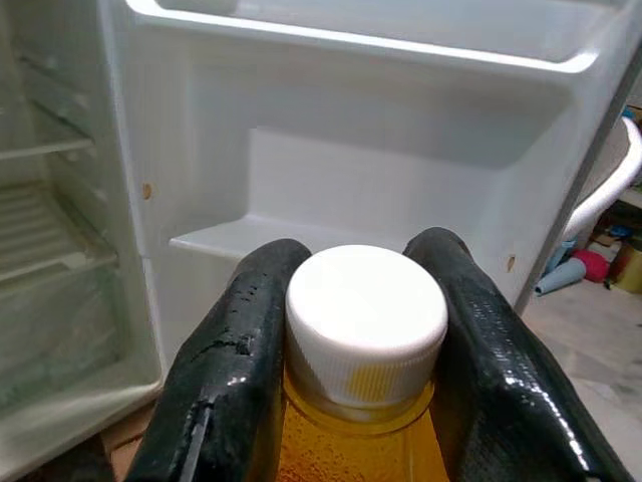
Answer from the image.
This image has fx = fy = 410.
Relative to the camera, pixel 397,54 sits at a depth of 28 centimeters.
From where the picture was taken, the white cap at pixel 366,314 is about 7 centimeters away.
From the look of it, pixel 395,266 is 8 centimeters from the camera.
In this image, the depth of pixel 496,256 is roughly 36 centimeters.
The estimated depth of pixel 400,22 from the camera is 26 centimeters.
The distance separating the white cap at pixel 366,314 and pixel 496,256 is roughly 33 centimeters.
The distance between the lens and pixel 412,61 is 29 centimeters.
